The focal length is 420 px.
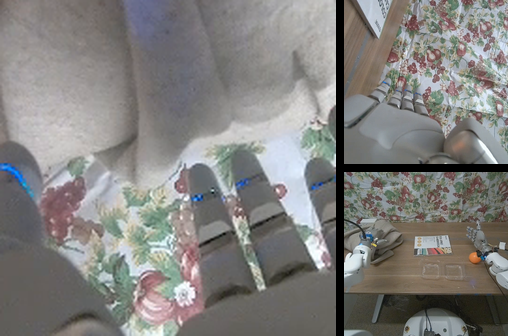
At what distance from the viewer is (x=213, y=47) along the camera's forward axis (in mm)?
126

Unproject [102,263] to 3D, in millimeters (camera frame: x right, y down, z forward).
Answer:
(-89, 124, 578)

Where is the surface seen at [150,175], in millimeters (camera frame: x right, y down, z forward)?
(-8, 4, 227)

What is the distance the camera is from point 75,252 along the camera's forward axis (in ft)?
1.93

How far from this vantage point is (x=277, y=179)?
547 millimetres

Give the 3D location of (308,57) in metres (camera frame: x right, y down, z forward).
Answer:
(0.055, -0.039, 0.160)

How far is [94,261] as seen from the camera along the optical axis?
0.58 m

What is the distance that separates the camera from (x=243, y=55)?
136 mm

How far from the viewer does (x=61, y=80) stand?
0.19 metres

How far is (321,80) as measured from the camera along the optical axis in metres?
0.18

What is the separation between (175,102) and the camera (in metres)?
0.14

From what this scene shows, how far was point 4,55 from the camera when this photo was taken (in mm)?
183

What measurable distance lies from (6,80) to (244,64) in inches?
4.40

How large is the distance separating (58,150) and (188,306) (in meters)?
0.36
